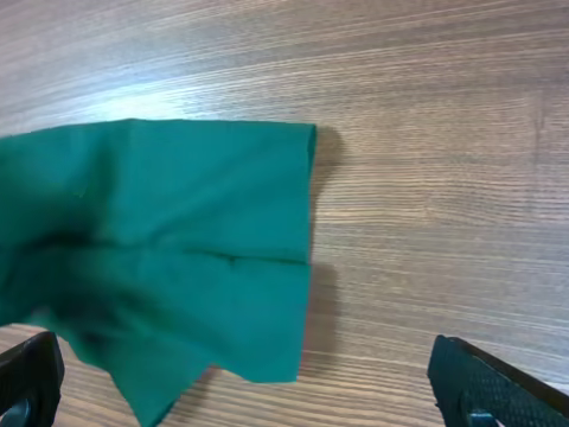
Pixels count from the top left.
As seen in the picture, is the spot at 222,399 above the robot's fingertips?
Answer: no
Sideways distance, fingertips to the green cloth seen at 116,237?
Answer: left by 6.1 inches
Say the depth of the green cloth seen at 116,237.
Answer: 16.8 inches
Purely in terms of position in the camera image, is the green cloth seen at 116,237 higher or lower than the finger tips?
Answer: higher
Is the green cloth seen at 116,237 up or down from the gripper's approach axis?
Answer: down
